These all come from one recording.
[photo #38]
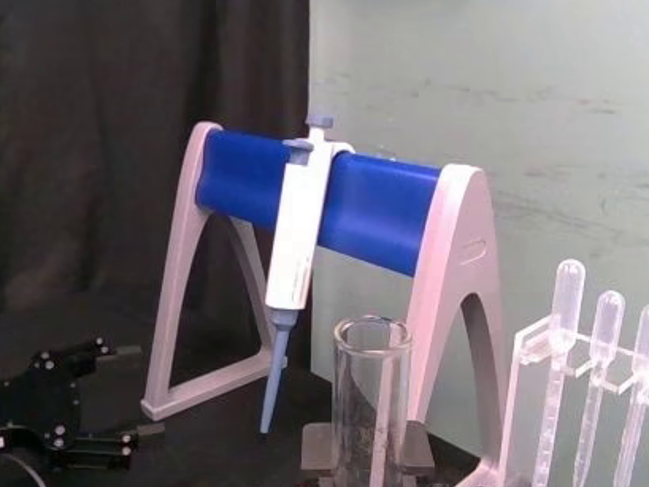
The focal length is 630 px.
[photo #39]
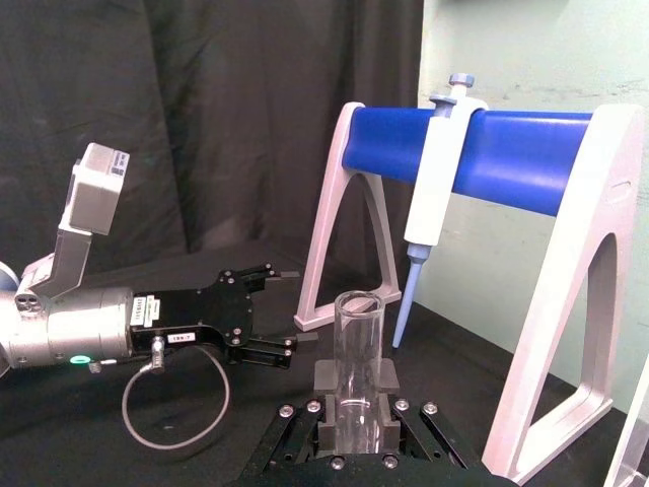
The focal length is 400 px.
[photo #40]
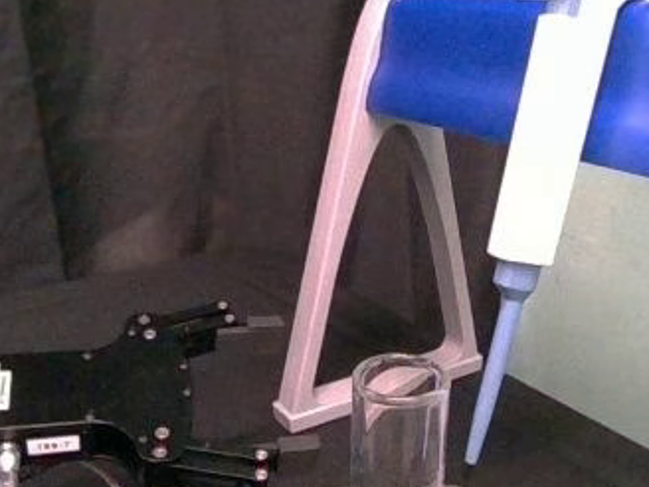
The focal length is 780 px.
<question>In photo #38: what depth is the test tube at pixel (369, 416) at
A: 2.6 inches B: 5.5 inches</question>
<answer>B: 5.5 inches</answer>
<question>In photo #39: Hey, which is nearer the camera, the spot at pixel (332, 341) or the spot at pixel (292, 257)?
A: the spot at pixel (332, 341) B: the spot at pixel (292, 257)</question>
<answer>A: the spot at pixel (332, 341)</answer>
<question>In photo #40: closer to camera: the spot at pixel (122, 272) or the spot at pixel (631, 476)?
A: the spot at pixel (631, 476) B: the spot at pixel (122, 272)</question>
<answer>A: the spot at pixel (631, 476)</answer>
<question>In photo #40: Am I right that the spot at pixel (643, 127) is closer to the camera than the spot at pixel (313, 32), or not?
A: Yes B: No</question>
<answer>A: Yes</answer>
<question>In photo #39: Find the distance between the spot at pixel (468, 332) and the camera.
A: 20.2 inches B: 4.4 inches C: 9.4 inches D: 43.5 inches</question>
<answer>A: 20.2 inches</answer>
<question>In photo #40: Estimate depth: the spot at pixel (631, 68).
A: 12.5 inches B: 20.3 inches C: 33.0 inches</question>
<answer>A: 12.5 inches</answer>
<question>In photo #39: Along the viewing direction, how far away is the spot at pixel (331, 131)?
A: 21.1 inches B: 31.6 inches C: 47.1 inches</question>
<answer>B: 31.6 inches</answer>
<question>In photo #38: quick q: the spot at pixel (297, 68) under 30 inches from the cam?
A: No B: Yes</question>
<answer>A: No</answer>
